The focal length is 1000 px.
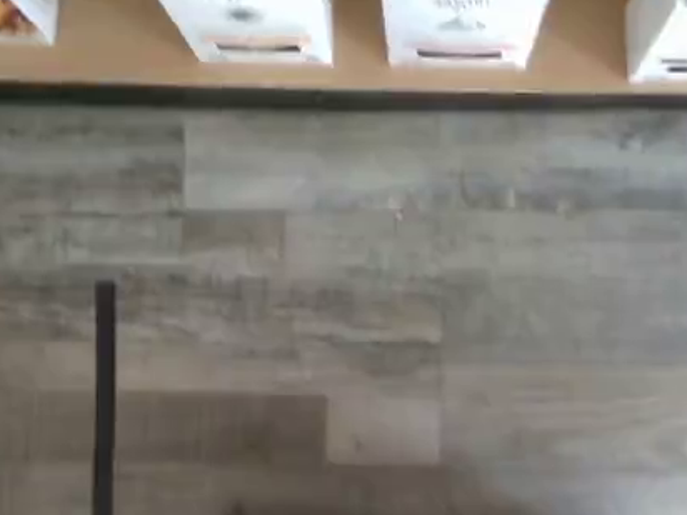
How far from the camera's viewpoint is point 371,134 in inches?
37.83

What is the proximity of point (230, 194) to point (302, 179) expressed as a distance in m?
0.070

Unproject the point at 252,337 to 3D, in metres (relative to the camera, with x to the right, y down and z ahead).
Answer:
(-0.085, 0.075, 0.941)

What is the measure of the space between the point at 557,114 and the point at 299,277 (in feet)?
0.944

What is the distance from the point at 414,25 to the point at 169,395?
407 mm

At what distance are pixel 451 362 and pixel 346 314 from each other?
0.353ft

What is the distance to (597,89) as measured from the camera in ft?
2.883

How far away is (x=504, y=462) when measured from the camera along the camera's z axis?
2.965 feet

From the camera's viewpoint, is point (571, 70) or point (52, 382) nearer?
point (571, 70)

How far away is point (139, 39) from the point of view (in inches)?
36.07

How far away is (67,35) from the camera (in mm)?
922

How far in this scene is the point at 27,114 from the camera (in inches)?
38.82

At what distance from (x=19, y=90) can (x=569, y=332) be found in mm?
558

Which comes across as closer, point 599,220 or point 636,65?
point 636,65

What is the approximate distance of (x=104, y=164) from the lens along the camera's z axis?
3.198 feet

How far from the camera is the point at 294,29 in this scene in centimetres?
82.0

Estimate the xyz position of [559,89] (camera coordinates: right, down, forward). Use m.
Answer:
(0.188, -0.146, 0.882)

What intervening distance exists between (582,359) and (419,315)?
6.09 inches

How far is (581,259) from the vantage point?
0.927m

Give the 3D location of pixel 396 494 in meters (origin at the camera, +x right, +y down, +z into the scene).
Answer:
(0.048, 0.216, 0.908)

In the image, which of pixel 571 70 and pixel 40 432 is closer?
pixel 571 70
